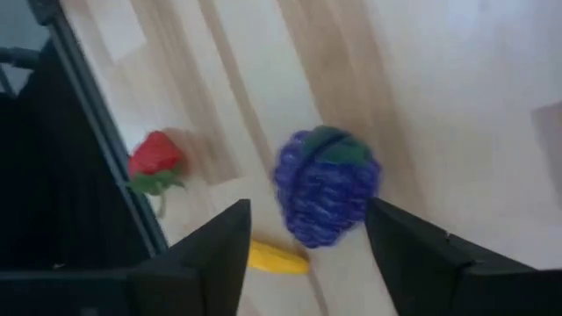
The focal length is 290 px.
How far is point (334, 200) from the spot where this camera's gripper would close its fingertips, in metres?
0.011

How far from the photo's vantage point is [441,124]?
0.445ft

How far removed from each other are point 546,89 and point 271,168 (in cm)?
13.3

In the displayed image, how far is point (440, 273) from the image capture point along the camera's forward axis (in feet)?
0.209

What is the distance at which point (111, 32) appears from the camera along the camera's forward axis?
0.185m

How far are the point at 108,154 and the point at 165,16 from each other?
107 mm

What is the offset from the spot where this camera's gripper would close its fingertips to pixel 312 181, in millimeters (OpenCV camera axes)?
(2, -10, 5)

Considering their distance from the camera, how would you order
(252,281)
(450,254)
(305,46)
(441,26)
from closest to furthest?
1. (450,254)
2. (441,26)
3. (305,46)
4. (252,281)

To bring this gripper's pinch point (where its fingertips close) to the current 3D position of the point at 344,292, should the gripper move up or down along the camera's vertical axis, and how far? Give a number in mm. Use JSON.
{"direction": "down", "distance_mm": 63}

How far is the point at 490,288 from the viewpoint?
51 millimetres

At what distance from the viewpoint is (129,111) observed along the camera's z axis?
0.194m

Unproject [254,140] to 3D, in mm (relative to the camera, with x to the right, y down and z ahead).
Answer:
(-16, -11, 169)

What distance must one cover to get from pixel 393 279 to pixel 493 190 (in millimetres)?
87

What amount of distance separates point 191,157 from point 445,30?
156mm

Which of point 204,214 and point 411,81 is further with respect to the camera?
point 204,214

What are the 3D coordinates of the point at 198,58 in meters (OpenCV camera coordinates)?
(-0.050, -0.060, 0.169)

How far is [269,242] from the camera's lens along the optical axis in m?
0.181

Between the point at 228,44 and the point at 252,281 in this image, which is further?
the point at 252,281

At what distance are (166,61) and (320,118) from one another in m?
0.103

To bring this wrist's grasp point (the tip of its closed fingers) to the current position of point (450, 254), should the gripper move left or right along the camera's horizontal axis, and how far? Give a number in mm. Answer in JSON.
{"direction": "right", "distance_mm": 27}

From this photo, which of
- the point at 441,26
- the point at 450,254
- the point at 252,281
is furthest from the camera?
the point at 252,281

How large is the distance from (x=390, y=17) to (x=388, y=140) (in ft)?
0.193

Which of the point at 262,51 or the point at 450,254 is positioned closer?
the point at 450,254

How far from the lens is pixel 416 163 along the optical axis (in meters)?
0.143

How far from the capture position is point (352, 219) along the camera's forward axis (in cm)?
11.7

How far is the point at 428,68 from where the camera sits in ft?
0.434

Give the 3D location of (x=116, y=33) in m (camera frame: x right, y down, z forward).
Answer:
(-0.108, -0.082, 0.184)
